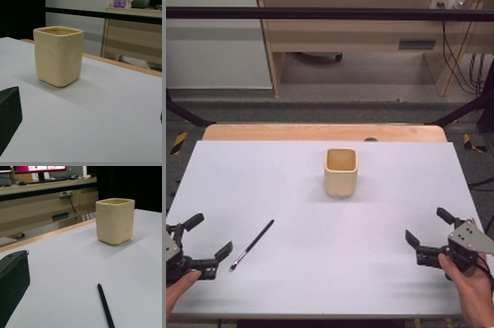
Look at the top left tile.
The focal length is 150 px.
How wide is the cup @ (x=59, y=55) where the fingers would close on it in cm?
9.5
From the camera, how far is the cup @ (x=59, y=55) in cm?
27.3
